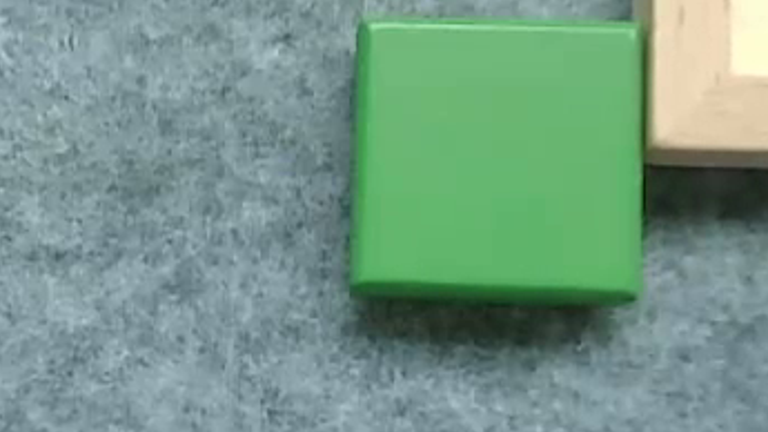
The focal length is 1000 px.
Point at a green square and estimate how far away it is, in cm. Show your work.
Position in the image: (495, 161)
Opposite edges: (355, 159), (643, 163)
Span in pixels = sqrt((643 - 355)^2 + (163 - 159)^2) = 288 px
Real span ≈ 3.5 cm
Distance from the camera = focal length * real span / span in pixels = 1000 * 3.5 / 288 = 12.2 cm
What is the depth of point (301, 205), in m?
0.136
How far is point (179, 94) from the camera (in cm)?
13.8
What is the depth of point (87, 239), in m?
0.137
